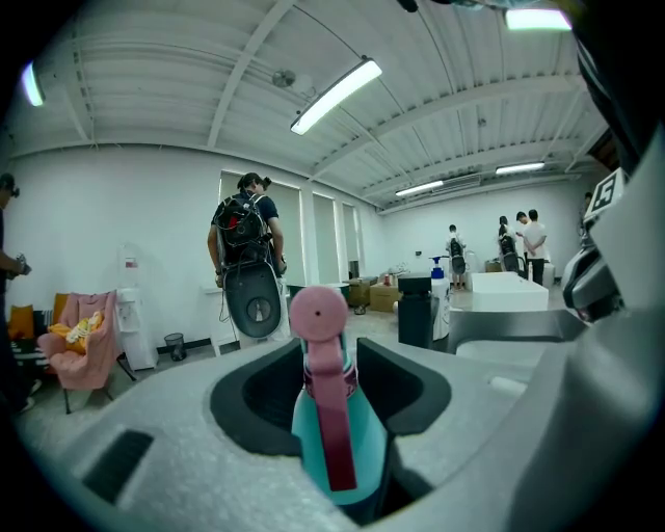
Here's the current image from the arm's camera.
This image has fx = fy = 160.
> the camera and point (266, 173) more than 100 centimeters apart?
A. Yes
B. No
A.
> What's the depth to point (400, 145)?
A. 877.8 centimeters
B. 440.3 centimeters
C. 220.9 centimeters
C.
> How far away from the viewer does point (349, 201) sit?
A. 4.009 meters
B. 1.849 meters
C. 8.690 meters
A.
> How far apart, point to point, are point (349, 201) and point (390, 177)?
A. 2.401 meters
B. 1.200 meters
B.
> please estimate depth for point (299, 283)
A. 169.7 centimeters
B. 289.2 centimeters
B.
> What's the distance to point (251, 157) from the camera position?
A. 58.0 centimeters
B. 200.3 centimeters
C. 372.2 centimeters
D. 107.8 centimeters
B.
